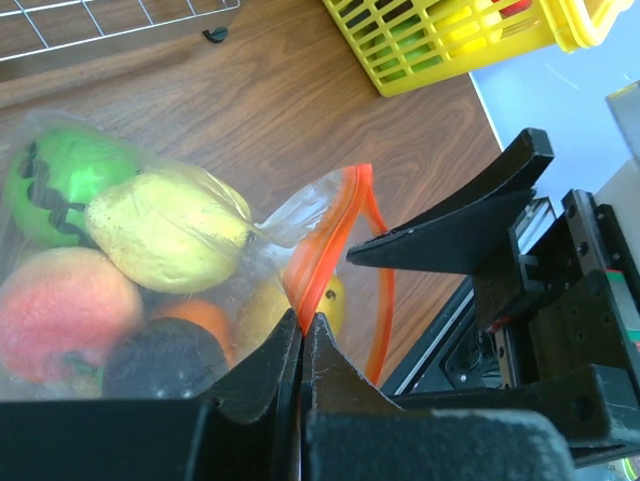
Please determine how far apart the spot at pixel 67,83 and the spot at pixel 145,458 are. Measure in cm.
37.3 centimetres

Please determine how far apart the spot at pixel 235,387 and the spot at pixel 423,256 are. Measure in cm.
18.1 centimetres

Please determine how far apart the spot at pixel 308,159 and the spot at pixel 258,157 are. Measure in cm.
5.9 centimetres

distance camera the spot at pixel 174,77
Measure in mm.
376 millimetres

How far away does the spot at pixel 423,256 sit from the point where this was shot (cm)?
24.4 centimetres

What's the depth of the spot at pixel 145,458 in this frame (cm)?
3.2 centimetres

